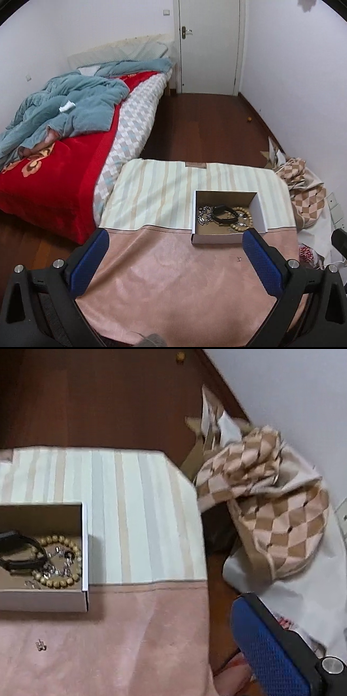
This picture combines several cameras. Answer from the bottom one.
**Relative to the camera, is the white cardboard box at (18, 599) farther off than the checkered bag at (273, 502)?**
No

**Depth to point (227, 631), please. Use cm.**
About 86.0 centimetres from the camera.

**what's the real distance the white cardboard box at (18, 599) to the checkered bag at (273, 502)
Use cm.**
My estimate is 70.8 centimetres.

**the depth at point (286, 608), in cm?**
Roughly 75.1 centimetres from the viewpoint.

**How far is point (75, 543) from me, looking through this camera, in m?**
Estimated at 0.430 metres.

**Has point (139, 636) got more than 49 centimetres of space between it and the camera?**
No

